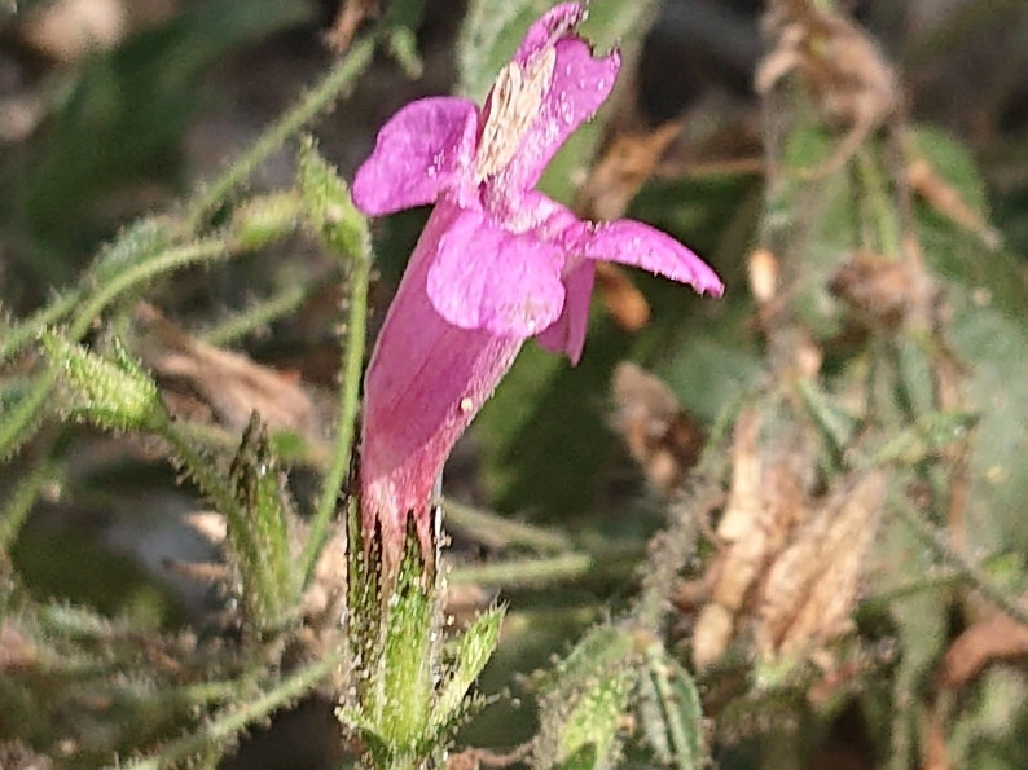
Is the flower corolla tube at column 484, row 259 more than 1.1 inches in width?
a. No
b. Yes
Answer: a
Roughly how long would you say the flower corolla tube at column 484, row 259 is? (in inches)
Answer: 1 inch
How far does the camera sit from the flower corolla tube at column 484, row 259?
a. 5 inches
b. 3 inches
Answer: a
